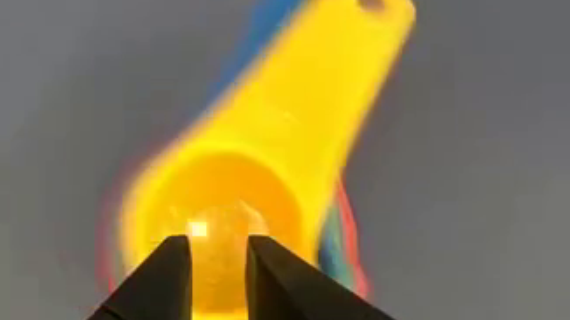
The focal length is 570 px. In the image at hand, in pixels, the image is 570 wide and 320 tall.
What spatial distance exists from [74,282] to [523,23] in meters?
0.197

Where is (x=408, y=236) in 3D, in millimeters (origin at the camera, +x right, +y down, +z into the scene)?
(43, 28, 218)

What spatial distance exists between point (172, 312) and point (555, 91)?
200 mm

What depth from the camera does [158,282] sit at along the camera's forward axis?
0.082m

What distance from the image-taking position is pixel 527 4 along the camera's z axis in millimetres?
240

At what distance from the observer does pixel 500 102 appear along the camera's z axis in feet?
0.757

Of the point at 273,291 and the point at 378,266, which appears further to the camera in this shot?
the point at 378,266

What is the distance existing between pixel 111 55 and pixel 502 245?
164mm

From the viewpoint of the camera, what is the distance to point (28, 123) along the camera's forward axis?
0.722 ft

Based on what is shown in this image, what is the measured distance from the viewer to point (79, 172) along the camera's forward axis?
21.7 cm

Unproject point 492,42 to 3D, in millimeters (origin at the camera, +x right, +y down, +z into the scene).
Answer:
(77, -44, 236)

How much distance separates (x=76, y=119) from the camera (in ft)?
0.726

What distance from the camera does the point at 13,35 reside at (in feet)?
0.747

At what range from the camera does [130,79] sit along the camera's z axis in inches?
8.90

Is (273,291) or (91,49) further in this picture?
(91,49)

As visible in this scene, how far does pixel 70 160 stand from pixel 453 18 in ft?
0.521
